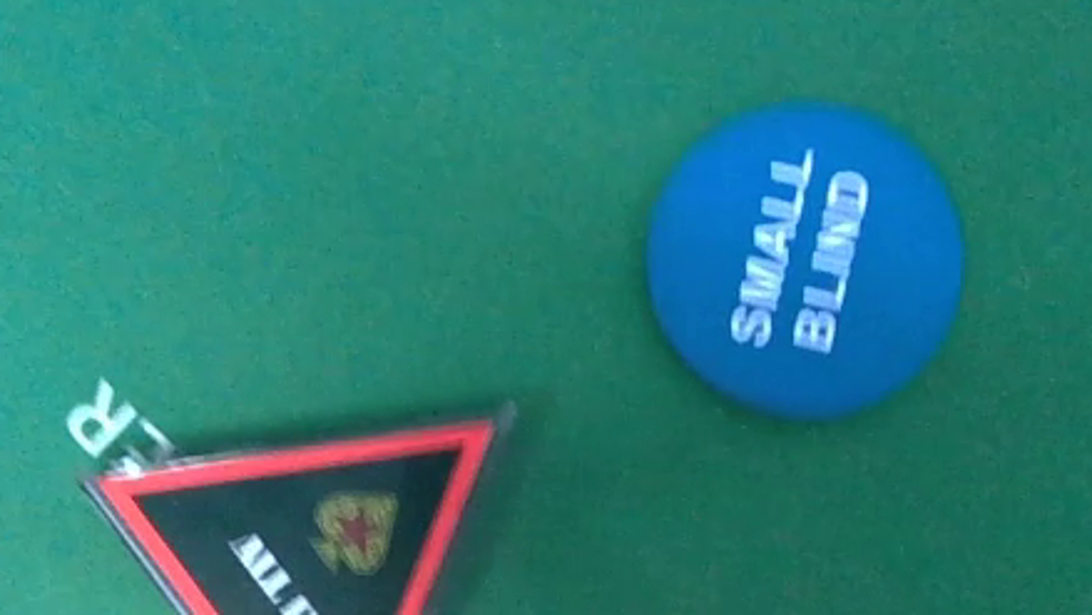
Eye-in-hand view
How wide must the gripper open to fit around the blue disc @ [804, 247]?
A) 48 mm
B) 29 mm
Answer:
A) 48 mm
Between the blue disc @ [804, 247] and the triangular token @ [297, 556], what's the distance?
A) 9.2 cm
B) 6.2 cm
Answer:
A) 9.2 cm
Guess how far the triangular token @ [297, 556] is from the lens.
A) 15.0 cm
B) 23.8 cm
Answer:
A) 15.0 cm
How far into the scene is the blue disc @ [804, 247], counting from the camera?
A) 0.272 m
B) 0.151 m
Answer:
B) 0.151 m
